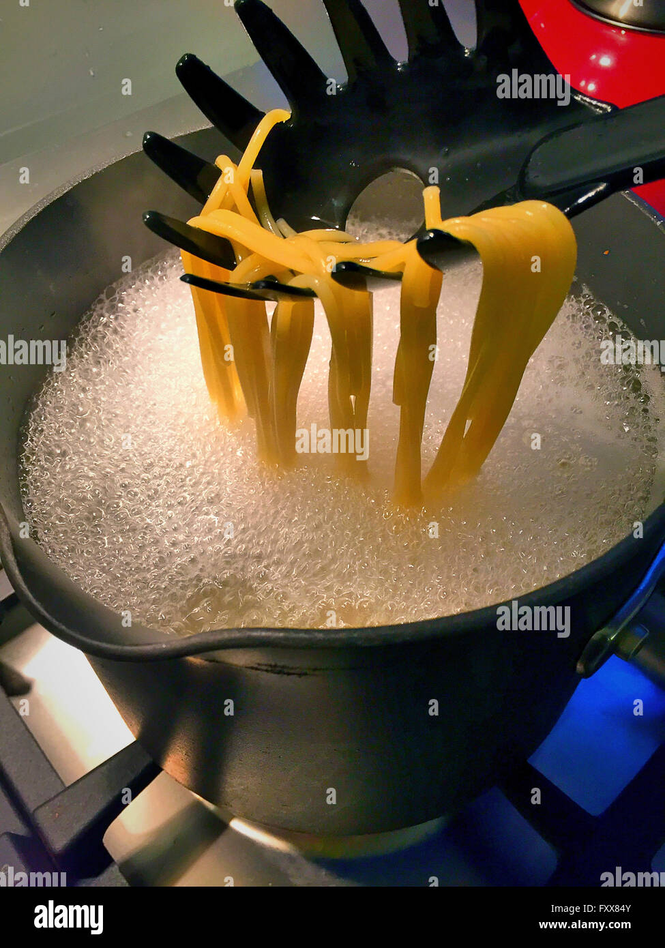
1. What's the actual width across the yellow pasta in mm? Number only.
85
